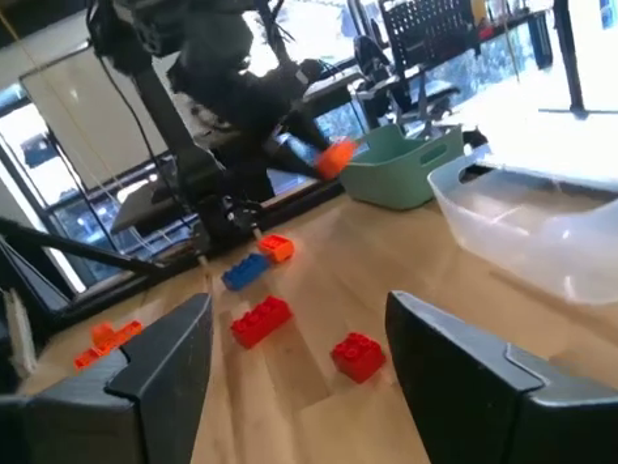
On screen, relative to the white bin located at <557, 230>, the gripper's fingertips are lower.
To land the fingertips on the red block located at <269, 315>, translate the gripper 0.2 inches to the left, 7.2 inches down and 11.9 inches forward.
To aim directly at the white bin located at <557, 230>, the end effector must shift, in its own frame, down.
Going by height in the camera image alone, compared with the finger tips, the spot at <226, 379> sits lower.
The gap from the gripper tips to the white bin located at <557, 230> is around 10.2 inches.
